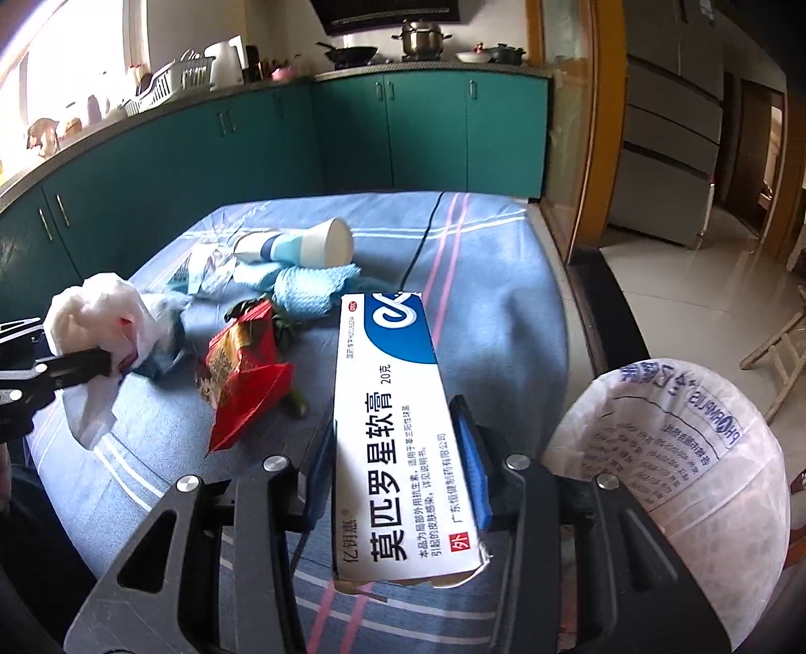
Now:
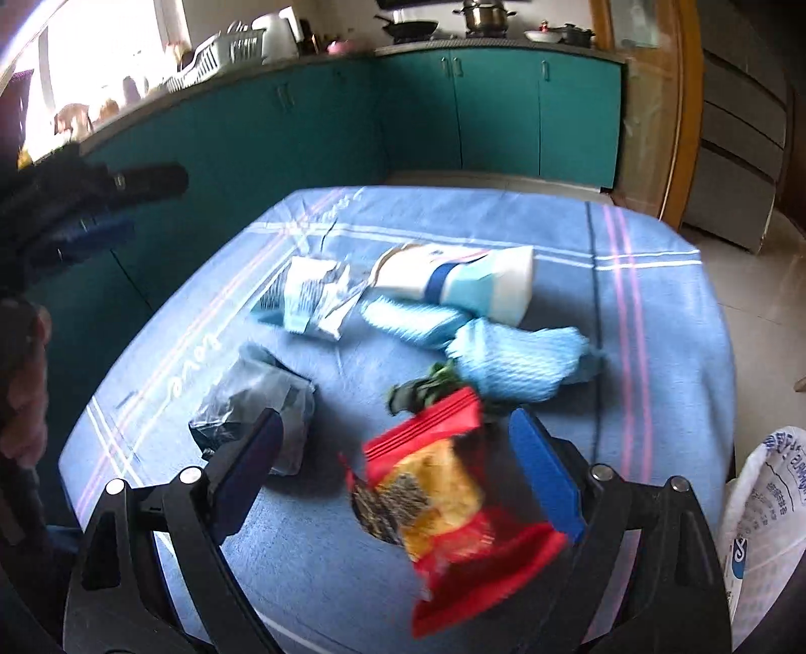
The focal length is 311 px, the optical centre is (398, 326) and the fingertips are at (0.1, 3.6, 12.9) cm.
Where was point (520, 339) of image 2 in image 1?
[311, 273]
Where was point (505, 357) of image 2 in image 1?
[297, 284]
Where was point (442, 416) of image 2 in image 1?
[248, 317]
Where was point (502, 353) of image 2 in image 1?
[296, 282]
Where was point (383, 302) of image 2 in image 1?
[242, 265]
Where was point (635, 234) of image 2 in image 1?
[472, 209]
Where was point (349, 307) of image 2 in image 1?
[229, 277]
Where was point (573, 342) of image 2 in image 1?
[346, 271]
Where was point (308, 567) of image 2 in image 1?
[169, 432]
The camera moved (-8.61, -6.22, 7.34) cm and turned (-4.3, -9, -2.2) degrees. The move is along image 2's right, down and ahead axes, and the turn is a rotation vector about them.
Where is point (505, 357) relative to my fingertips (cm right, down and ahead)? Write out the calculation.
Same point in image 1: (297, 284)
Lens distortion: small
Corrected for the turn = (297, 284) rotated by (4.3, 9, 2.2) degrees = (350, 259)
Parallax in x = 350 - 505 = -155 px
Pixels from centre = 350 - 398 = -48 px
Depth = (focal length × move right - pixels from centre × move ahead) / parallax = (311 × (-8.61) - (-48) × 7.34) / (-155) = (-2677.71 - (-352.32)) / (-155) = -2325.39 / (-155) = 15.0 cm
Right of the camera ≈ 5.4 cm
Down from the camera ≈ 1.6 cm
From the fingertips = (right, down, depth) - fingertips = (5.4, 1.6, 15.0) - (0.1, 3.6, 12.9) = (5.3, -2.0, 2.1) cm
Would the fingertips close on that exact spot? no
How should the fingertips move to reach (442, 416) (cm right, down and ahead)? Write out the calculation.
Same point in image 1: (248, 317)
Lens distortion: too large to triangulate
Estimated depth ≈ 12.6 cm
Right of the camera ≈ 1.8 cm
Down from the camera ≈ 3.8 cm
From the fingertips = (right, down, depth) - fingertips = (1.8, 3.8, 12.6) - (0.1, 3.6, 12.9) = (1.7, 0.2, -0.3) cm
Would the fingertips close on that exact spot? yes
